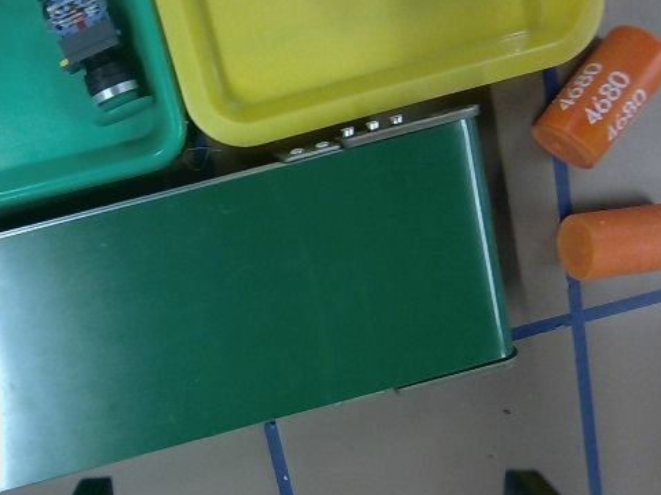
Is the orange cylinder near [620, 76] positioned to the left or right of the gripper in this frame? Right
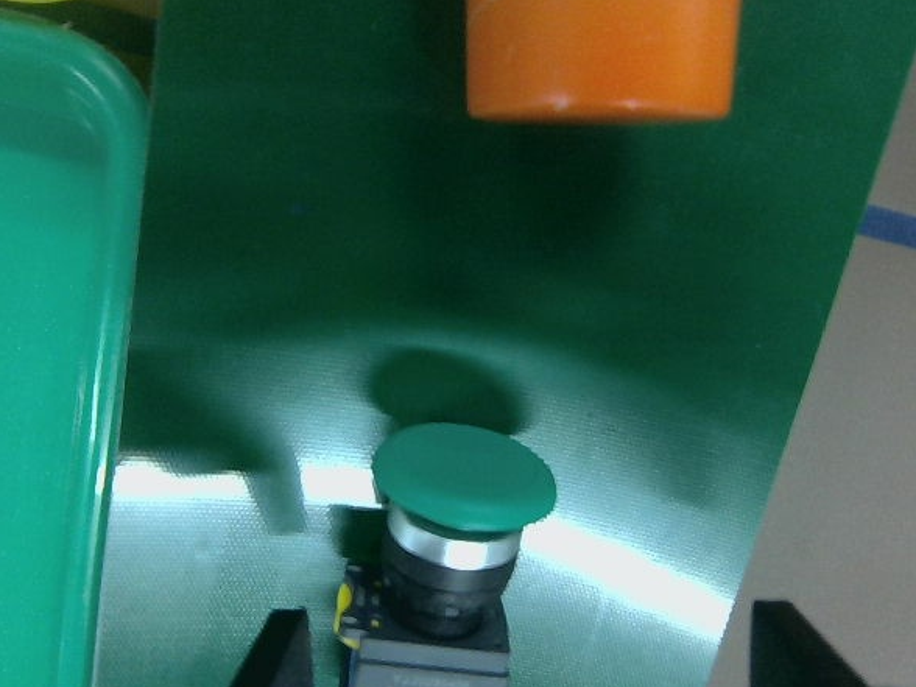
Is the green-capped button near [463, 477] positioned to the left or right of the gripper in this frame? Left
